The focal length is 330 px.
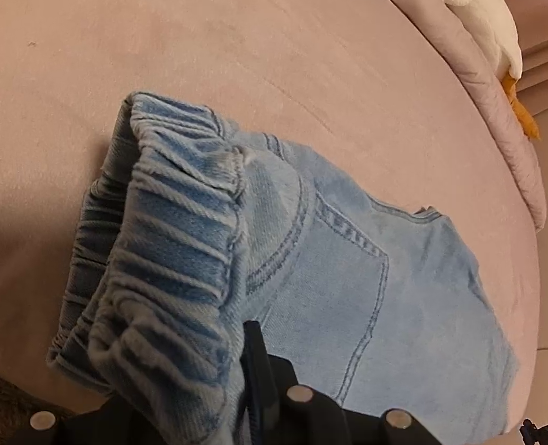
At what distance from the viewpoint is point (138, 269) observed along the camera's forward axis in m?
0.07

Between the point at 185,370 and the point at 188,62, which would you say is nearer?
the point at 185,370

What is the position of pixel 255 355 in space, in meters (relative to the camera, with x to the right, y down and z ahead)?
(-0.004, 0.037, 0.085)

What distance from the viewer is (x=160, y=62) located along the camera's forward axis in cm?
15.8

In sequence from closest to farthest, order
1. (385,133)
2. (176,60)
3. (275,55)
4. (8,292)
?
(8,292)
(176,60)
(275,55)
(385,133)

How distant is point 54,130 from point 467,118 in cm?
65.4

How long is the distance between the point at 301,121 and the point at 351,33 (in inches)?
7.41

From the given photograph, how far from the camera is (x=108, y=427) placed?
5.5 centimetres

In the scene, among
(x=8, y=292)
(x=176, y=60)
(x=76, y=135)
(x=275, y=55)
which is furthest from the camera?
(x=275, y=55)

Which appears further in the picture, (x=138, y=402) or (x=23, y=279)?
(x=23, y=279)

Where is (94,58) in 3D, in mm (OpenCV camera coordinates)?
(-88, -89, 135)

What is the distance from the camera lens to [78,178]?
0.392ft

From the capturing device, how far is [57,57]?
0.12 metres

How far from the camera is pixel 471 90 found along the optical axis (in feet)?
1.93

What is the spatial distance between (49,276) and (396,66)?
0.42 meters

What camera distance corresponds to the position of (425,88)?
40.9cm

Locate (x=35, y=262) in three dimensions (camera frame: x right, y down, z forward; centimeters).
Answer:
(-9.2, 1.4, 10.1)

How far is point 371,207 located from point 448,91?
1.409ft

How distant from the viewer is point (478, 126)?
1.878ft

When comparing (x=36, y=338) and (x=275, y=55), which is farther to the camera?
(x=275, y=55)

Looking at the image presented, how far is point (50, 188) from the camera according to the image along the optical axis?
0.11 m

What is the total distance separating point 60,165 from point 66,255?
40 mm

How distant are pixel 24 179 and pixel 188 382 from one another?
10.9 cm
